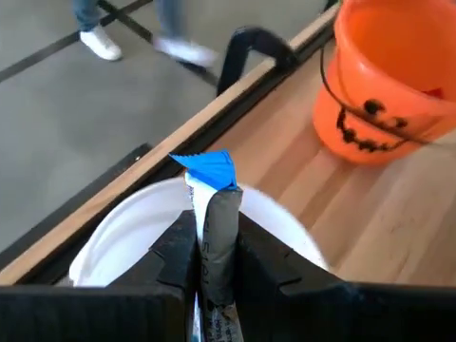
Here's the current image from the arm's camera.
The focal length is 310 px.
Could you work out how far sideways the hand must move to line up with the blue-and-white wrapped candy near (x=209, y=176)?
Roughly 0.3 cm left for the blue-and-white wrapped candy near (x=209, y=176).
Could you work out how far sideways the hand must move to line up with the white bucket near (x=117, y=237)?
Roughly 5.6 cm left for the white bucket near (x=117, y=237).
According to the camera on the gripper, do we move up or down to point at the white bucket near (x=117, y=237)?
Go down.
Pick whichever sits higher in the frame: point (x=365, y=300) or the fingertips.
In the frame, the fingertips appear higher than point (x=365, y=300).
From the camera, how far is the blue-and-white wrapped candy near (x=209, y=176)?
Close to 8.6 cm.
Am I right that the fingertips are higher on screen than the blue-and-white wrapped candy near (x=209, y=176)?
No.
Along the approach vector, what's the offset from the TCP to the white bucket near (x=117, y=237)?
Still 8.1 cm.
